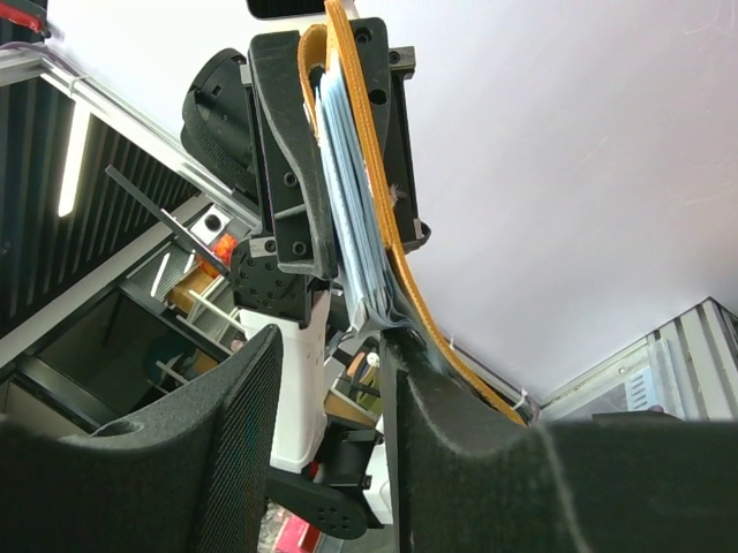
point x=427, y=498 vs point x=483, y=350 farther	point x=483, y=350
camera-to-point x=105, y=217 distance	3.905 meters
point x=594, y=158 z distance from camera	0.560 meters
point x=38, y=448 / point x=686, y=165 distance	0.630 meters
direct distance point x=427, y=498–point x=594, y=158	0.571 meters
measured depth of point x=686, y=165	0.535 meters
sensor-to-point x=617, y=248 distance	0.610 meters
